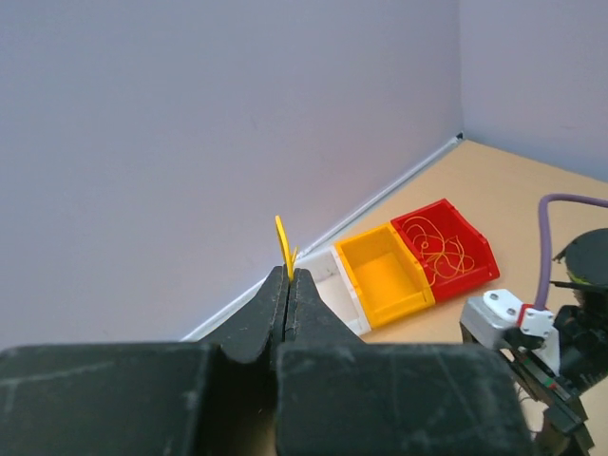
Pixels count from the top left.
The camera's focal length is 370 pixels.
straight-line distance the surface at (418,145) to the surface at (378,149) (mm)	137
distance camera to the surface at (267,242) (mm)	808
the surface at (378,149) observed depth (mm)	863
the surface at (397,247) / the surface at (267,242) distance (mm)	276
